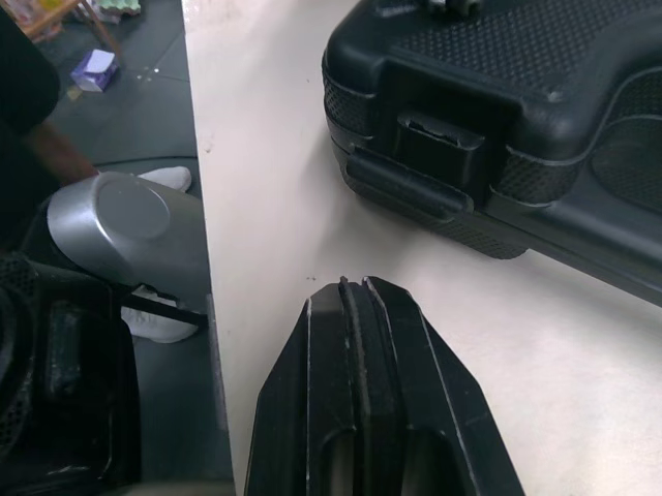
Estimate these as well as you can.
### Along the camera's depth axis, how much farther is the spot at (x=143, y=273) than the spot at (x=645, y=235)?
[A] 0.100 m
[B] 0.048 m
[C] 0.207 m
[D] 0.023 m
[C] 0.207 m

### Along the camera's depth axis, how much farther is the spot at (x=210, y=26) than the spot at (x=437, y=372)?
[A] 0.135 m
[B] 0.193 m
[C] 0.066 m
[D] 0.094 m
[A] 0.135 m

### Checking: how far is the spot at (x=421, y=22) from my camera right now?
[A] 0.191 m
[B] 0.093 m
[B] 0.093 m

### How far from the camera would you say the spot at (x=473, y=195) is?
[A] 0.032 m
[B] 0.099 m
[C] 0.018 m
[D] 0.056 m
[B] 0.099 m

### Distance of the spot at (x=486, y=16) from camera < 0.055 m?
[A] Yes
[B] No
[B] No

